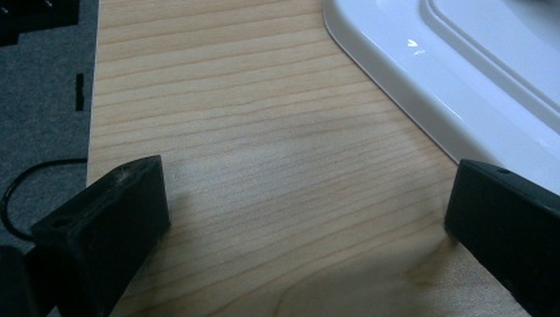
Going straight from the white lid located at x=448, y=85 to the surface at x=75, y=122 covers 118.4 cm.
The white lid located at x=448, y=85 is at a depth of 11.2 cm.
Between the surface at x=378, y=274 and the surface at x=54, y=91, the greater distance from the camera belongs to the surface at x=54, y=91.
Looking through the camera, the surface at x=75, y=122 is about 99.6 cm away.
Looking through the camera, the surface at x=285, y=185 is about 10.6 cm away.
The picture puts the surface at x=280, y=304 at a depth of 9.0 cm.
